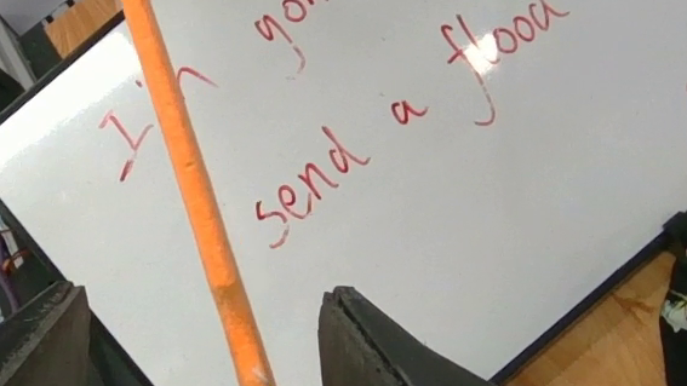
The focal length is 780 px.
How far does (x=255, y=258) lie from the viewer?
1.456 ft

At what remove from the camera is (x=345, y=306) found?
4.92 inches

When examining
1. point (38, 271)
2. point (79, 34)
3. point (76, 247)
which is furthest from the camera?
point (79, 34)

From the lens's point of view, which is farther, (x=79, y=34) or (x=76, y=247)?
(x=79, y=34)

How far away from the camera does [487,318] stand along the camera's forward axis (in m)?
0.457

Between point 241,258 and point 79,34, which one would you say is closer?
point 241,258

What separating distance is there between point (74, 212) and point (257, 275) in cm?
11.1

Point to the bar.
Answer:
(200, 207)

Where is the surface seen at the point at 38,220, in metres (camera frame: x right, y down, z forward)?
(-0.176, 0.016, 0.429)

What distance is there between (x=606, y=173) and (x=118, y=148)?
27.7cm

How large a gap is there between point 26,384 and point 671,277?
45.4 cm

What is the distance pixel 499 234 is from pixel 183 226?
0.178 m

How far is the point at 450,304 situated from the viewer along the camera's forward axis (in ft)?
1.495

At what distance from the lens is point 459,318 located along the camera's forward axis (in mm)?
456

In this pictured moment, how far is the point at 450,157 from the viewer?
461 millimetres

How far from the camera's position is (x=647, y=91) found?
0.478m

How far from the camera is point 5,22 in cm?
83.5

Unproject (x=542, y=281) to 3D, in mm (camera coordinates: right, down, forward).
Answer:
(108, 50, 462)
